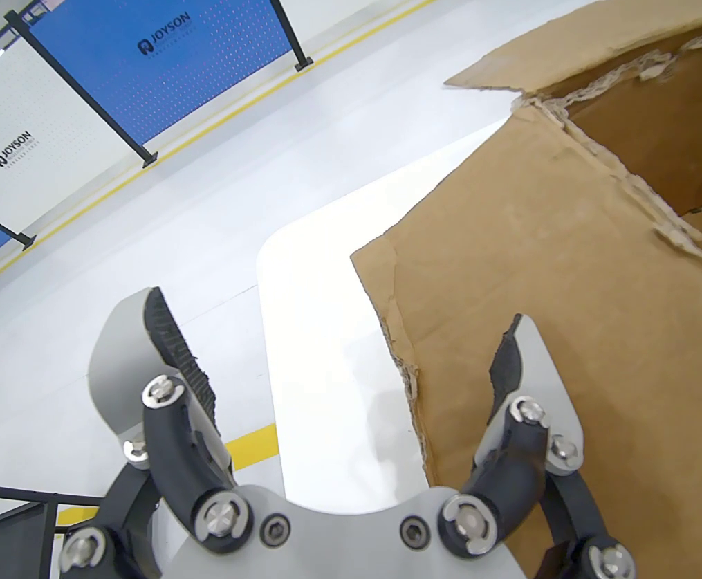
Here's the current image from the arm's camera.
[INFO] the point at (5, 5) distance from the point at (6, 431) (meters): 3.18
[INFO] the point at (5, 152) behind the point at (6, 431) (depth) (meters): 0.79
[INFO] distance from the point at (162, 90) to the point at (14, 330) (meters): 1.93
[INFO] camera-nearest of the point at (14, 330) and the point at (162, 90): point at (14, 330)
